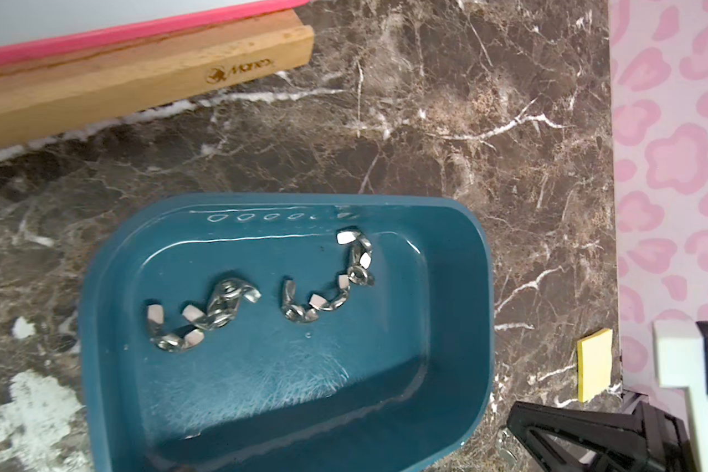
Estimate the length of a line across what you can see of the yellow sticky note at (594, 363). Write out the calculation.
True size: about 8.3 cm
Edge pixels: (594, 332), (594, 396)
Size in the image = 396 - 332 = 64 px
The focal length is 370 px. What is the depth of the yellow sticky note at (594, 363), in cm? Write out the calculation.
Depth = focal length * true size / size in the image = 370 * 8.3 / 64 = 48.0 cm
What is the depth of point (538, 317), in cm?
42.5
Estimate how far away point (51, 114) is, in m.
0.14
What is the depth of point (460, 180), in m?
0.34
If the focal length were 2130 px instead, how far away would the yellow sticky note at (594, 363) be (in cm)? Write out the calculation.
Depth = focal length * true size / size in the image = 2130 * 8.3 / 64 = 276.2 cm
